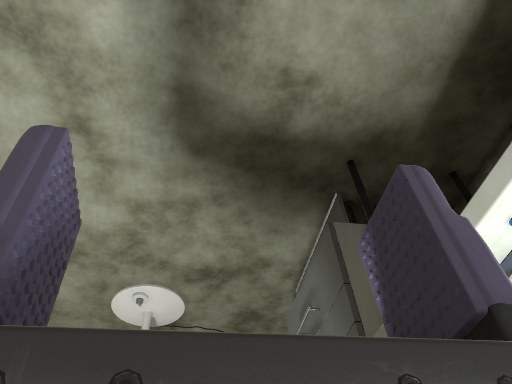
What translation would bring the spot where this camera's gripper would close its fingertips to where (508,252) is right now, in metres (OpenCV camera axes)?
(0.358, 0.083, 0.446)

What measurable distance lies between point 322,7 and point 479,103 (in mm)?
607

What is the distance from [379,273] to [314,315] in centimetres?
136.4

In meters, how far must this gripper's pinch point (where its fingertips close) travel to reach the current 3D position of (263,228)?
1.482

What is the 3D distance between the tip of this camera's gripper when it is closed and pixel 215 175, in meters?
1.291

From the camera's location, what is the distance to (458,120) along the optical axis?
52.48 inches

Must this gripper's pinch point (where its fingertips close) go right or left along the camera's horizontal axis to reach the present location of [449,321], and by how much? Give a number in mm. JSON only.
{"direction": "right", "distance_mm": 51}

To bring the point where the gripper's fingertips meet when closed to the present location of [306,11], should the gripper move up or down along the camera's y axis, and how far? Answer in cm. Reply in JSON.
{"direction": "up", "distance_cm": 46.7}

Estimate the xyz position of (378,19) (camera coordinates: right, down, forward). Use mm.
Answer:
(325, -457, 1099)

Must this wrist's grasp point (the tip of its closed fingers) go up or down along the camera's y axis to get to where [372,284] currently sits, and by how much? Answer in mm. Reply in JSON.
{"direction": "down", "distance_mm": 30}

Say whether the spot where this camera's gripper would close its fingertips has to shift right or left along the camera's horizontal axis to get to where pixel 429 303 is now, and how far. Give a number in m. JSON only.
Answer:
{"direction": "right", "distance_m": 0.050}

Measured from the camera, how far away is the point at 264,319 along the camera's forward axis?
80.39 inches

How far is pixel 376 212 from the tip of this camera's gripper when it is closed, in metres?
0.047

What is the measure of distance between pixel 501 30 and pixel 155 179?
1.125m

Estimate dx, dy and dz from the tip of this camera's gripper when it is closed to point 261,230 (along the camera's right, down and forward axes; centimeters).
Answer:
(2.8, 14.9, 148.2)

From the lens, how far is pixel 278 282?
6.058 feet

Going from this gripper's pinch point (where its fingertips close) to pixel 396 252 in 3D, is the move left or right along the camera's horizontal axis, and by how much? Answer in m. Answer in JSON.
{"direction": "right", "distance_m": 0.048}

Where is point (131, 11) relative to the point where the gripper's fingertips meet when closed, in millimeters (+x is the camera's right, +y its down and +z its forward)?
(-306, -454, 911)

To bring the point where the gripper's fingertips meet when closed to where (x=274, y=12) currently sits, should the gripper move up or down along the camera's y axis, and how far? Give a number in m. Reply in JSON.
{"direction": "up", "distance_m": 0.463}

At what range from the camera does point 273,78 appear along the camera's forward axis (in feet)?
3.906
